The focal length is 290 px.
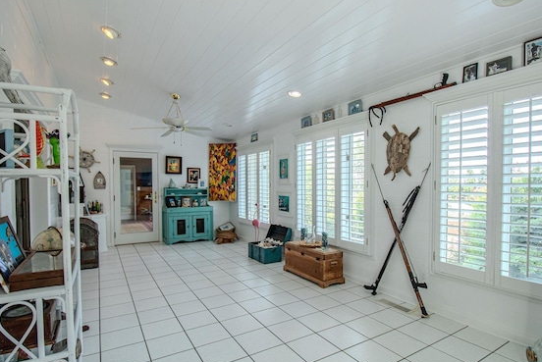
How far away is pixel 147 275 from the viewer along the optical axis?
14.7 ft

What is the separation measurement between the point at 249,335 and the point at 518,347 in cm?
229

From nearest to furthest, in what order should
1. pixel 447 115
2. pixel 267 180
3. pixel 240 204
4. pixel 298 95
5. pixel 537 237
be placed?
pixel 537 237 < pixel 447 115 < pixel 298 95 < pixel 267 180 < pixel 240 204

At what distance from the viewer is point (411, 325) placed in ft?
9.15

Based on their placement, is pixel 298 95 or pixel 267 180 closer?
pixel 298 95

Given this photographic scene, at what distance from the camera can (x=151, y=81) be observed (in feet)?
14.4

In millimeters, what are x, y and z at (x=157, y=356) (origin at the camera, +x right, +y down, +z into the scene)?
(-920, 1429, 2323)

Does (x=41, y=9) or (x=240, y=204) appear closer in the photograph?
(x=41, y=9)

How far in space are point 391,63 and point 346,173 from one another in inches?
62.1

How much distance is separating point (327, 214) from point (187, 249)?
334 centimetres

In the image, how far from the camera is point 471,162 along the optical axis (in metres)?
2.74

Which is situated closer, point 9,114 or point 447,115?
point 9,114

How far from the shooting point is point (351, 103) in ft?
13.4

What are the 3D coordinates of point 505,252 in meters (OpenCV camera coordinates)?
(2.04, 0.63, 2.48)

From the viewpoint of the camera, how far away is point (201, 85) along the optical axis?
4138 millimetres

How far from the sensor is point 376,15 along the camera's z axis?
7.30 ft

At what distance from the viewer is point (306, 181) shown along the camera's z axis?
4901 mm

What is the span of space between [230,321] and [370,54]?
2.96 meters

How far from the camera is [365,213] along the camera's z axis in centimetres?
381

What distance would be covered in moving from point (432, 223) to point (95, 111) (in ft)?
22.0

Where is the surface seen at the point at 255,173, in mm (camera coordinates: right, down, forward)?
(-341, -166, 6587)

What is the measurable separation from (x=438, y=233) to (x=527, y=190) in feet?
2.85

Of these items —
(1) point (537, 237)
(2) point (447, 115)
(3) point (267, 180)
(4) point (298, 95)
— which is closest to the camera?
(1) point (537, 237)
